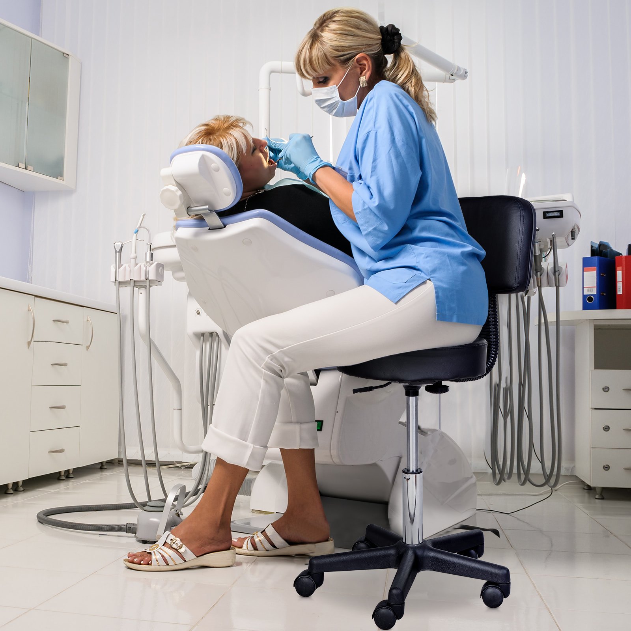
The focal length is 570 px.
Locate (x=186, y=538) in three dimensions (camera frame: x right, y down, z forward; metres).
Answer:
(-0.28, 0.49, 1.25)

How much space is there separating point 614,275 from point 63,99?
2.93 m

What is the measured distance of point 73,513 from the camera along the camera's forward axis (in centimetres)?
193

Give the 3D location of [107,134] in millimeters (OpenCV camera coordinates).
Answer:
(-1159, -1009, 3164)

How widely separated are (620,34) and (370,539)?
270 cm

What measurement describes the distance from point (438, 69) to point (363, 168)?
1.46 m

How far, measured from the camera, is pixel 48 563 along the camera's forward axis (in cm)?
136

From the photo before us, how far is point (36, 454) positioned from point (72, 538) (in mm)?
901

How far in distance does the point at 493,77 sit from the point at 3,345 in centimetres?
254

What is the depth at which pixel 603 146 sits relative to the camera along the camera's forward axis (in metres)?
2.73

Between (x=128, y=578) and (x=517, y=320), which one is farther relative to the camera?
(x=517, y=320)

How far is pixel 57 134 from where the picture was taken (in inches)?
122

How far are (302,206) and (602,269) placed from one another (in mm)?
1675

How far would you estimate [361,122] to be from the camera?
48.2 inches

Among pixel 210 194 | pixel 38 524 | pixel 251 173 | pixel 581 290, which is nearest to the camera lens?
pixel 210 194

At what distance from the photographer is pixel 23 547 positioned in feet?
4.89

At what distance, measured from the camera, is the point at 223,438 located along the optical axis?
1168 millimetres

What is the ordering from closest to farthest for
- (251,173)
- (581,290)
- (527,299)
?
1. (251,173)
2. (527,299)
3. (581,290)

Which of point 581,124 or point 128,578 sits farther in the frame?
point 581,124

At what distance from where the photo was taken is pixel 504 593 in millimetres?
1102

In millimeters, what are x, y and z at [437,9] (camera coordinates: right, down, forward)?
(624, -1561, 2896)

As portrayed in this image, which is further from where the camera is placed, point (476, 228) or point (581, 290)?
point (581, 290)

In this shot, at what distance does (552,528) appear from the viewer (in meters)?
1.80
